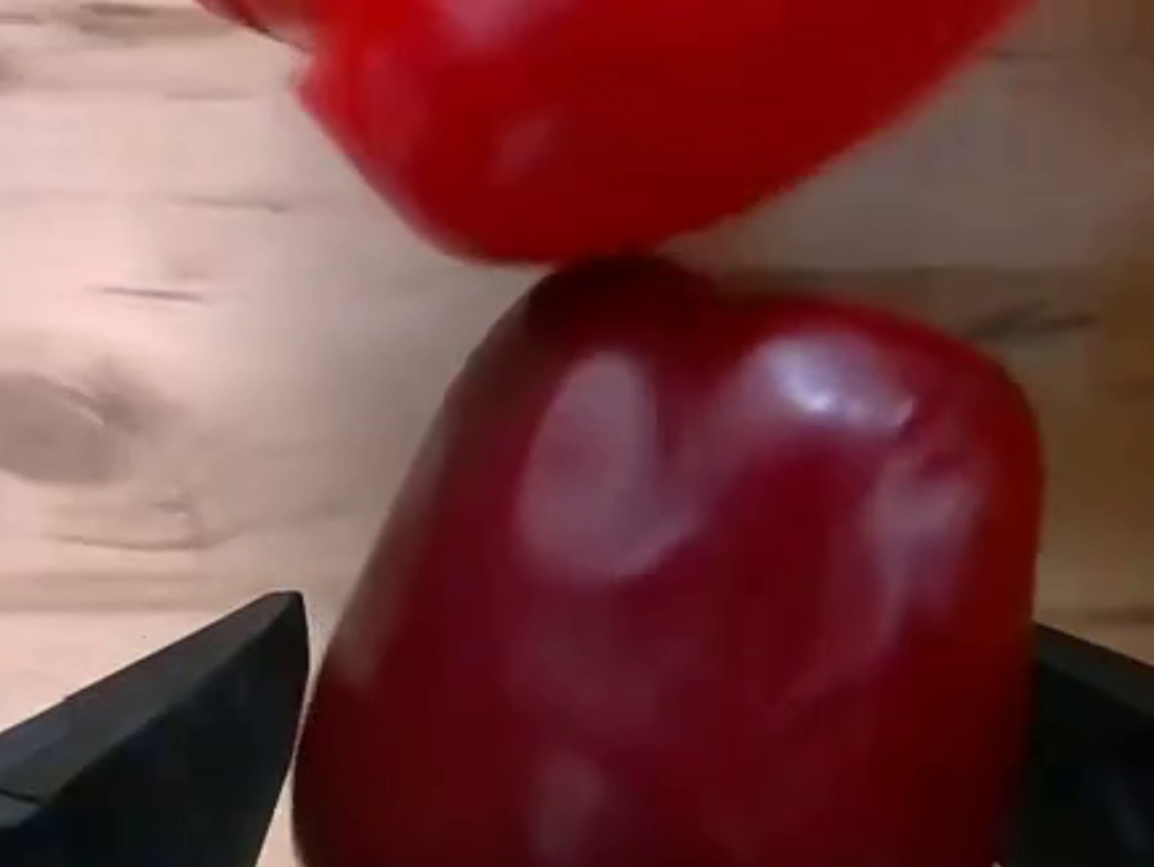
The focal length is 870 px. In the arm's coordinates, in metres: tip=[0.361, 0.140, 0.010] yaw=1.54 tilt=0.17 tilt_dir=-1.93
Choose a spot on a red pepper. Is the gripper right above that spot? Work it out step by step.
Red pepper: pixel (607, 107)
Where the gripper would land: (627, 628)
Gap right in the picture ≈ -0.001 m
Gap up in the picture ≈ 0.058 m
Picture right, in the arm's axes = (cos(yaw), sin(yaw)) = (cos(1.54), sin(1.54)) = (0.031, 1.000)
Picture up, in the arm's axes = (-sin(yaw), cos(yaw)) = (-1.000, 0.031)
Move = gap right × picture right + gap up × picture up = -0.001 × (0.031, 1.000) + 0.058 × (-1.000, 0.031) = (-0.058, 0.001) m
Target = tip + move = (0.361, 0.140) + (-0.058, 0.001) = (0.303, 0.141) m
Distance to move = √((-0.058)² + 0.001²) = 0.058 m
Lined up (within 0.02 m)? 0.058 ≥ 0.02, so no
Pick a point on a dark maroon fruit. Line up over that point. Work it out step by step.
Dark maroon fruit: pixel (676, 613)
Where the gripper would land: (627, 628)
Gap right in the picture ≈ 0.005 m
Gap up in the picture ≈ 0.018 m
Picture right, in the arm's axes = (cos(yaw), sin(yaw)) = (cos(1.54), sin(1.54)) = (0.031, 1.000)
Picture up, in the arm's axes = (-sin(yaw), cos(yaw)) = (-1.000, 0.031)
Move = gap right × picture right + gap up × picture up = 0.005 × (0.031, 1.000) + 0.018 × (-1.000, 0.031) = (-0.018, 0.006) m
Target = tip + move = (0.361, 0.140) + (-0.018, 0.006) = (0.343, 0.146) m
Distance to move = √((-0.018)² + 0.006²) = 0.019 m
Lined up to begin with (within 0.02 m)? 0.019 < 0.02, so yes
